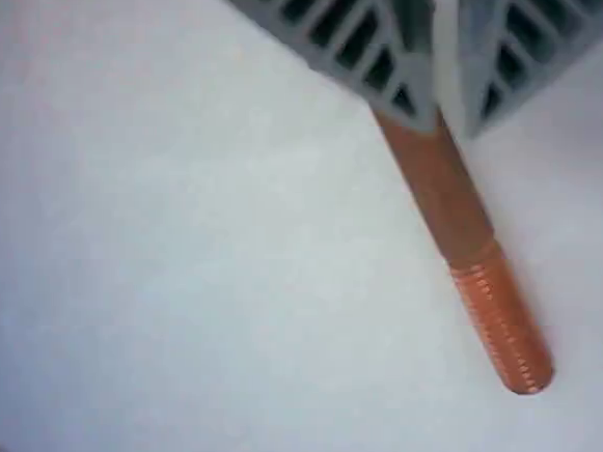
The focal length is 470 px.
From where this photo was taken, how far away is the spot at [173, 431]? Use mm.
Roughly 153 mm.

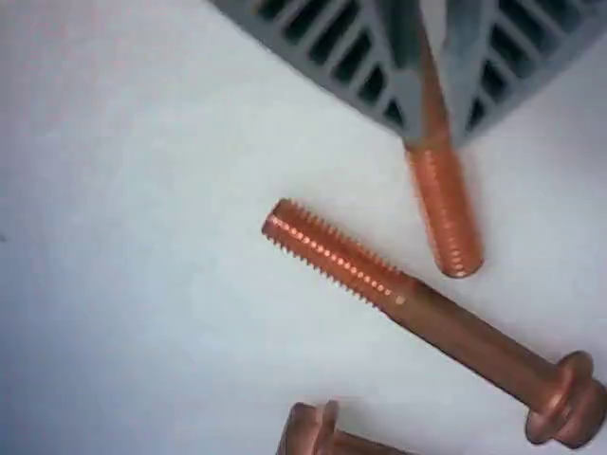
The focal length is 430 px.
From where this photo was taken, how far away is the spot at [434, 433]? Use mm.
Roughly 165 mm.

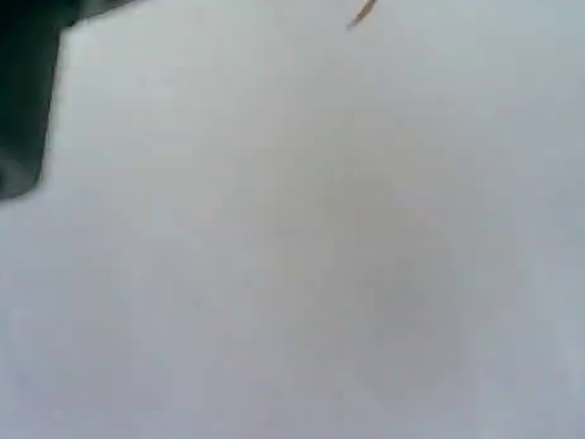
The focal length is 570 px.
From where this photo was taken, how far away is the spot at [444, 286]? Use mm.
Roughly 195 mm.

